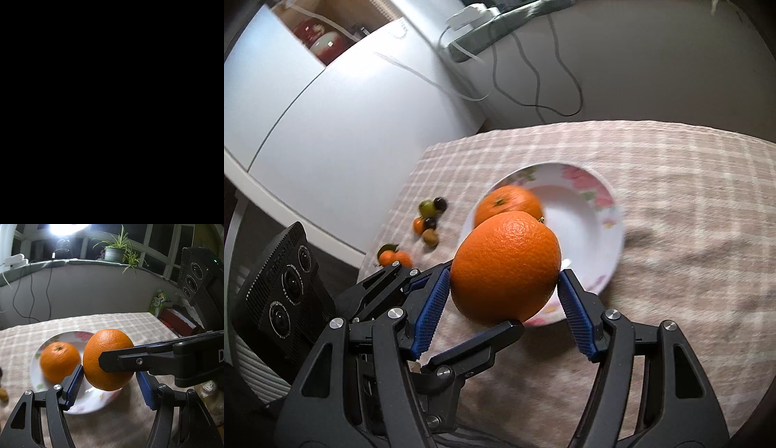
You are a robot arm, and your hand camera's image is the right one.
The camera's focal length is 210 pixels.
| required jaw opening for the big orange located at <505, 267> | 2 inches |
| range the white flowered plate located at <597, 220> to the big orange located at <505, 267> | 5 inches |
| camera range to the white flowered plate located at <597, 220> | 7 inches |
